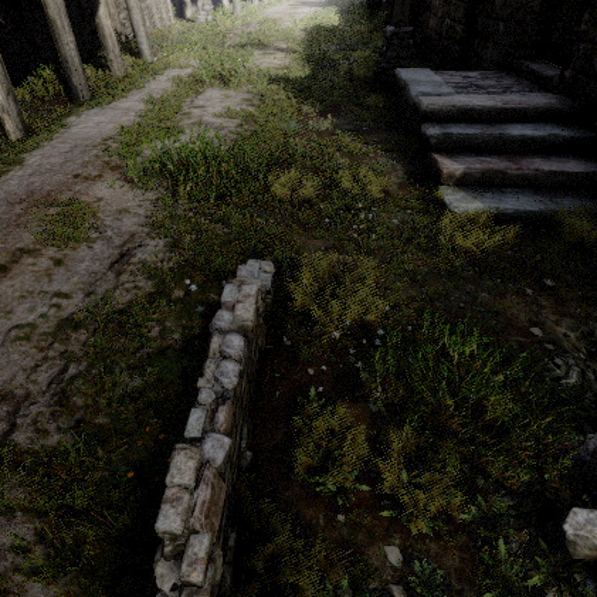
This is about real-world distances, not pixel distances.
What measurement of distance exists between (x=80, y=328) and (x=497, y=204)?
5.15 m

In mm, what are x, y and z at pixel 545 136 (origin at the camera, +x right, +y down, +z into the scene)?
(3537, -2336, 6938)

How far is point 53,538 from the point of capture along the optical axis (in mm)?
2691

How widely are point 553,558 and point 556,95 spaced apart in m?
7.45

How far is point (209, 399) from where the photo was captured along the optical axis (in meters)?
2.55

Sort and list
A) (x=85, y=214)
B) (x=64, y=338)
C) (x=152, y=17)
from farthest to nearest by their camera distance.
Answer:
(x=152, y=17), (x=85, y=214), (x=64, y=338)

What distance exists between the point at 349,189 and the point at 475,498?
14.5 ft

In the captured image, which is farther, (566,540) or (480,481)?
(480,481)

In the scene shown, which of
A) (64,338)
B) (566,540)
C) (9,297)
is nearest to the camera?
(566,540)

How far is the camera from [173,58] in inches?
499

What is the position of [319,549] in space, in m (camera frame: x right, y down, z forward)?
(0.12, 1.49, 2.69)

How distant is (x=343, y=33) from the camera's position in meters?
17.3

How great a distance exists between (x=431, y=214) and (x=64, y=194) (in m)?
5.00

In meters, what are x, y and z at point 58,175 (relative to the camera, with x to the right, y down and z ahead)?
(-3.57, -1.82, 6.48)

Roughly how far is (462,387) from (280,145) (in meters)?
5.19

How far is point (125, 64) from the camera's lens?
1240cm

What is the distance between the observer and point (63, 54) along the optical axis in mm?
9453

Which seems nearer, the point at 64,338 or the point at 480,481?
the point at 480,481

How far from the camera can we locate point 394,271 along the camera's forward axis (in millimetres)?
5189

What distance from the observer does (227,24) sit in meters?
18.8

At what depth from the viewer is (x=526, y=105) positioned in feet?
24.2

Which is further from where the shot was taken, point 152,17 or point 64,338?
point 152,17

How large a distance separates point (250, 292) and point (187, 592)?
1884 millimetres
